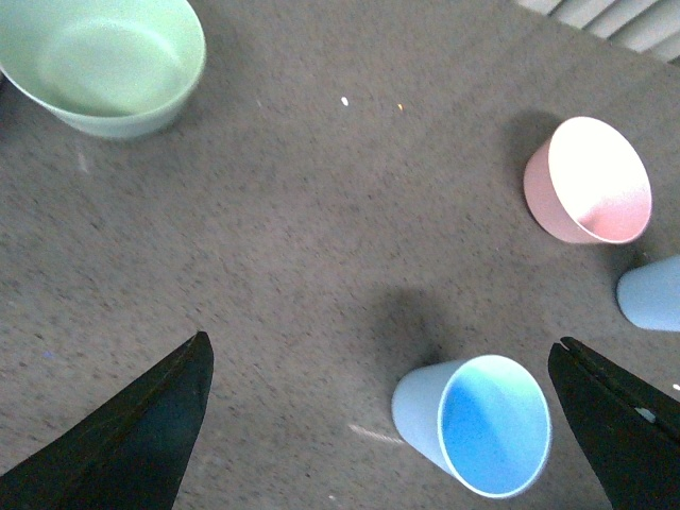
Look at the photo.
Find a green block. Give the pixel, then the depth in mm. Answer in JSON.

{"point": null, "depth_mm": null}

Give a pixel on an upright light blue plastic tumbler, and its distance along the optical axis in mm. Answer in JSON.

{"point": [478, 426], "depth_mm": 280}

